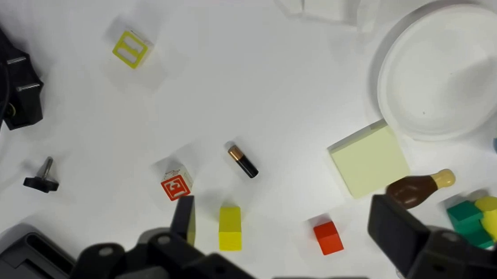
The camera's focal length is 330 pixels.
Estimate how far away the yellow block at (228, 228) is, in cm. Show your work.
Physical span ≈ 2.7 cm
Opposite edges: (219, 228), (241, 228)
Span in pixels = 241 - 219 = 22 px
Distance from the camera = focal length × physical span / span in pixels = 330 × 2.7 / 22 = 40.5 cm
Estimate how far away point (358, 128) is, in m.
0.400
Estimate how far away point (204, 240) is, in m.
0.475
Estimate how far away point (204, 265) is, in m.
0.094
